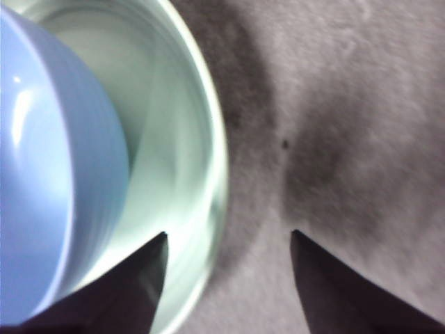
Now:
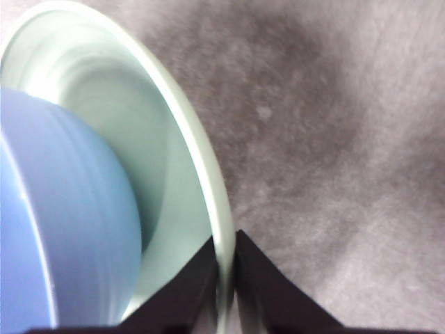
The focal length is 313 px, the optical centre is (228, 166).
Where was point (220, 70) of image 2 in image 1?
out of view
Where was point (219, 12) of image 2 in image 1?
out of view
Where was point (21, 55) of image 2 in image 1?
out of view
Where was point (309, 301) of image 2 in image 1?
on the gripper
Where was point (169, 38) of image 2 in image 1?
out of view
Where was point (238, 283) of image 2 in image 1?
on the gripper
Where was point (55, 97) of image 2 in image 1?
out of view
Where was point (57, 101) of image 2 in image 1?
out of view
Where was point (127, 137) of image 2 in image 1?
out of view
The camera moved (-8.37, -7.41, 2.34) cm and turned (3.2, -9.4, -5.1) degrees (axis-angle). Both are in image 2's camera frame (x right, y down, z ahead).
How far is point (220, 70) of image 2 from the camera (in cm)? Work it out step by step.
In image 1: out of view, so can't triangulate
Estimated depth ≈ 18.6 cm
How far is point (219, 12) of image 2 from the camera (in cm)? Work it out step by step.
In image 1: out of view, so can't triangulate
Estimated depth ≈ 18.9 cm
